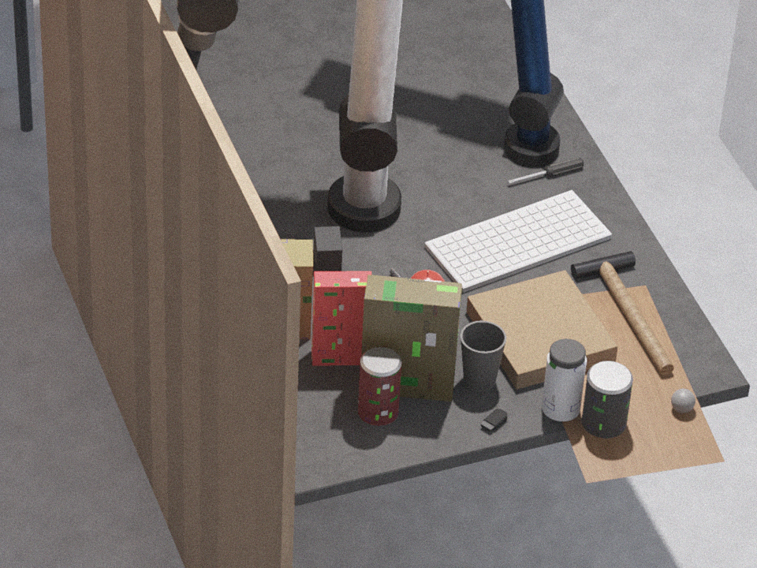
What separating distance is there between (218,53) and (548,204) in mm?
726

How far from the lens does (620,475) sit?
4.633 meters

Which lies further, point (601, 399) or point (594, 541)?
point (594, 541)

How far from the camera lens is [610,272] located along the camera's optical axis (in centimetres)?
494.3

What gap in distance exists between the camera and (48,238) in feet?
19.901

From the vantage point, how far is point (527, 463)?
5648 mm

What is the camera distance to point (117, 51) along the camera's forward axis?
502.1 centimetres

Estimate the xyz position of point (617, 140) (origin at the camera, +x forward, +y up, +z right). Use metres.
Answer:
(6.372, 0.316, 0.526)

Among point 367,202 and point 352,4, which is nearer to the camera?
point 367,202

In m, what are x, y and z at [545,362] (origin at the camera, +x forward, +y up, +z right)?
(4.762, -0.129, 0.274)

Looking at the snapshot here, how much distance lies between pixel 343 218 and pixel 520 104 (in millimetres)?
377

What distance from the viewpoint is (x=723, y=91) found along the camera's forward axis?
21.356ft

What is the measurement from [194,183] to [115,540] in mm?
1034

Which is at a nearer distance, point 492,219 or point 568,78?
point 492,219

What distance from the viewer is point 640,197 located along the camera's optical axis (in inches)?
245.48

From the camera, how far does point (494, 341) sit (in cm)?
474.6

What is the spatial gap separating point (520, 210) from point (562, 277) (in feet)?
0.671
